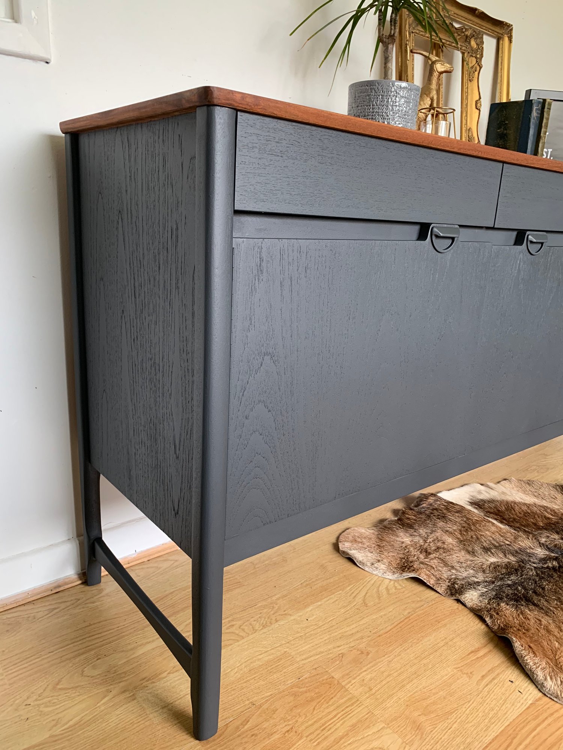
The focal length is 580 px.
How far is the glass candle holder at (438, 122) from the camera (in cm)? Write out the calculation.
Edges: (420, 124), (455, 124)
Real size ≈ 7.4 cm
Size in pixels = 455 − 420 = 35 px
Depth = focal length × real size ÷ size in pixels = 580 × 7.4 ÷ 35 = 122.6 cm
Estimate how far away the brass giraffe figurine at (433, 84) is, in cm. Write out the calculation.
Edges: (414, 48), (420, 130)
Real size ≈ 21.0 cm
Size in pixels = √((420 − 414)² + (130 − 48)²) = 82 px
Depth = focal length × real size ÷ size in pixels = 580 × 21.0 ÷ 82 = 148.5 cm
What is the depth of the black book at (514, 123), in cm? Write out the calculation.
Edges: (486, 128), (547, 128)
Real size ≈ 14.3 cm
Size in pixels = 547 − 486 = 61 px
Depth = focal length × real size ÷ size in pixels = 580 × 14.3 ÷ 61 = 136.0 cm
